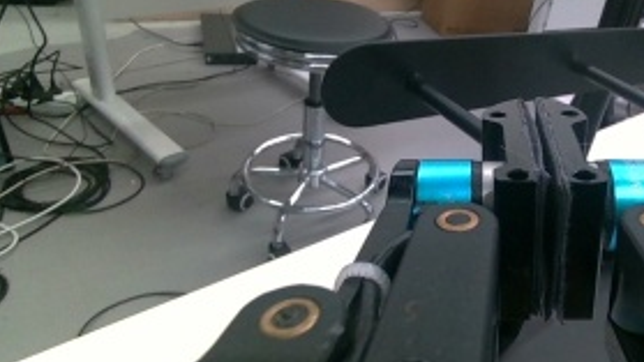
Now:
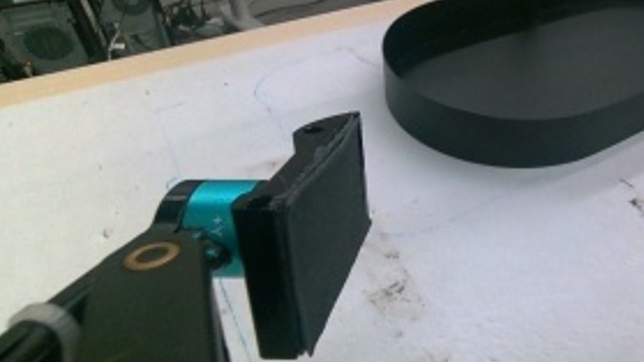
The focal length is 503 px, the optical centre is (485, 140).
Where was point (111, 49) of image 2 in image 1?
out of view
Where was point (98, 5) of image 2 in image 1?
out of view
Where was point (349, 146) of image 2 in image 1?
on the gripper
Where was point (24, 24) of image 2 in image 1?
out of view
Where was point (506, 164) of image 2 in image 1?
out of view
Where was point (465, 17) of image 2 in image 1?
hidden
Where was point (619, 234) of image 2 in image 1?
out of view
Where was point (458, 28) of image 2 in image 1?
out of view
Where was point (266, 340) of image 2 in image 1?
on the gripper
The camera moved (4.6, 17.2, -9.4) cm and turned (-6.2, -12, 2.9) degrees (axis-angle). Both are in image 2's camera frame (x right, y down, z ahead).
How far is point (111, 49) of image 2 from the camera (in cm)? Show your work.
In image 1: out of view, so can't triangulate
Estimated depth ~ 123.7 cm
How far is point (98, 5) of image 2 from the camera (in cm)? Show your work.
In image 1: out of view, so can't triangulate
Estimated depth ~ 127.8 cm
